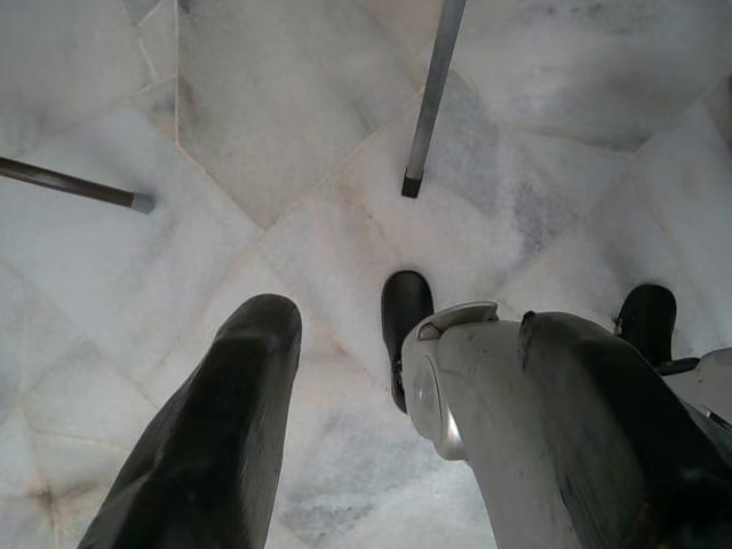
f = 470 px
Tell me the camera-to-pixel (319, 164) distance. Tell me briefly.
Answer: Estimated at 63.2 cm.
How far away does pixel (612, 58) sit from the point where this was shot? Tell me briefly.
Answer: Maybe 61.6 cm.
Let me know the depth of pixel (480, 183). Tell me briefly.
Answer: 63.2 cm or so.
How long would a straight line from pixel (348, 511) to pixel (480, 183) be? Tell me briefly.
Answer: Roughly 49.6 cm.
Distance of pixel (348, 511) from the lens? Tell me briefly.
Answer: Estimated at 66.1 cm.
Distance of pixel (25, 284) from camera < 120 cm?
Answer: Yep.
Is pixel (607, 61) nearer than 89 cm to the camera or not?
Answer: Yep.
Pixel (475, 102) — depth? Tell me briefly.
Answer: That's 62.3 cm.
